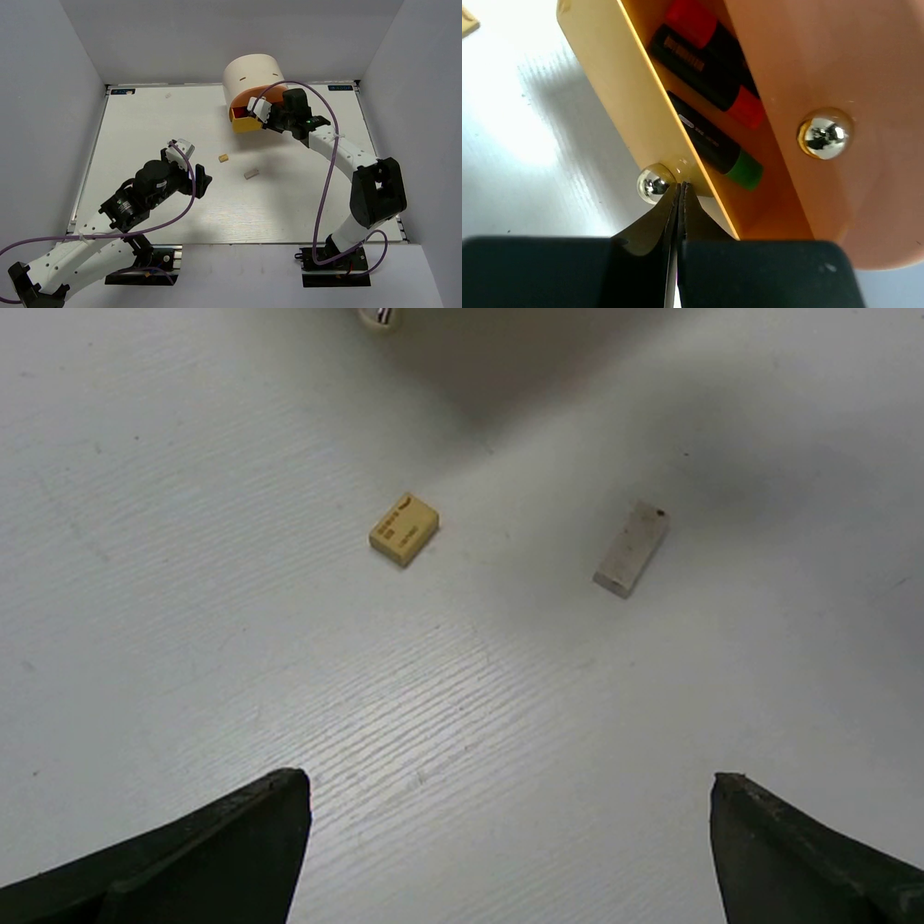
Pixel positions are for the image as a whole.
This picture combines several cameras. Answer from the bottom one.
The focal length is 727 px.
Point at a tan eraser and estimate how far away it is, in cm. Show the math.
Pixel: (405, 528)
Opposite edges: (385, 553), (426, 504)
Size in the image = sqrt((426 - 385)^2 + (553 - 504)^2) = 64 px
True size ≈ 3.5 cm
Distance from the camera = focal length * true size / size in the image = 727 * 3.5 / 64 = 39.8 cm
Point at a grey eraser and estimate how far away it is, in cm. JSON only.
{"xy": [631, 548], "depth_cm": 39.1}
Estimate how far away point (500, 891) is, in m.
0.34
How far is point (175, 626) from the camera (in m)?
0.35
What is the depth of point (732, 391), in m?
0.44
